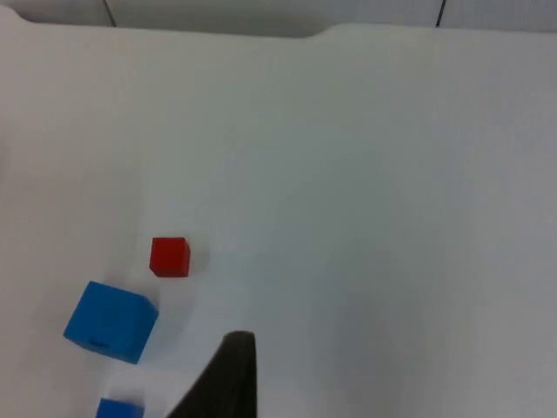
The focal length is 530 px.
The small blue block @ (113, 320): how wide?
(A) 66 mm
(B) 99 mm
A
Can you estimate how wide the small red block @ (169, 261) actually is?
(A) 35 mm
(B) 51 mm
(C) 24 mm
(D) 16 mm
A
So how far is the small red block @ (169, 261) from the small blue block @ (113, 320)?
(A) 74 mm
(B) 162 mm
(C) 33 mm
A
